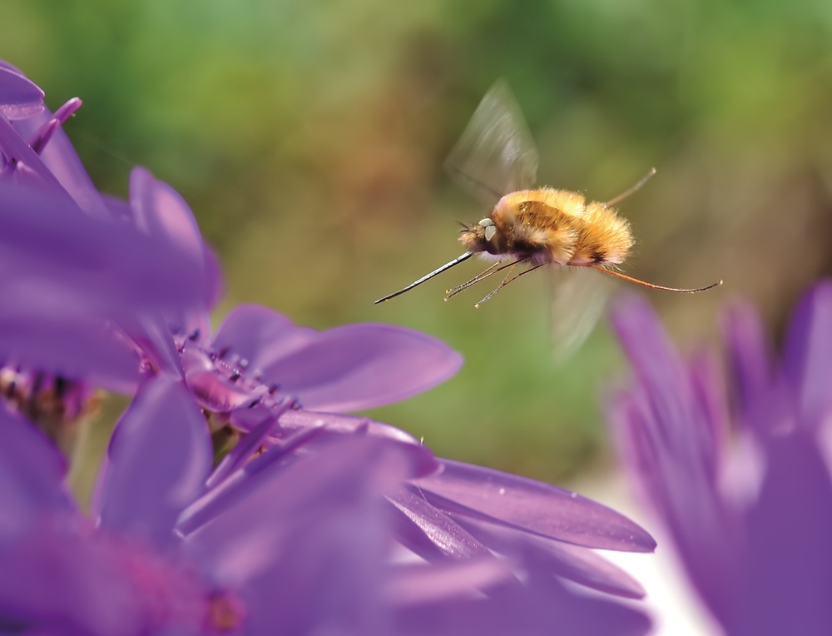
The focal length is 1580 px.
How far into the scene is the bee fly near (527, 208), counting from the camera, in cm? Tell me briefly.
The bee fly near (527, 208) sits 9 centimeters from the camera.

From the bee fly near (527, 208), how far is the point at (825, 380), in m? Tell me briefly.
Straight-line distance, the bee fly near (527, 208) to the point at (825, 380): 0.03 meters.

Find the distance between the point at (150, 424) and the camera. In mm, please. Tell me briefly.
The point at (150, 424) has a depth from the camera of 53 millimeters.

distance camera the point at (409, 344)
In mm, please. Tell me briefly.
The point at (409, 344) has a depth from the camera of 68 millimeters.

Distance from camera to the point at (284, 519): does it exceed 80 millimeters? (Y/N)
N

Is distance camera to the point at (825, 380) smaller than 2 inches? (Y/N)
N

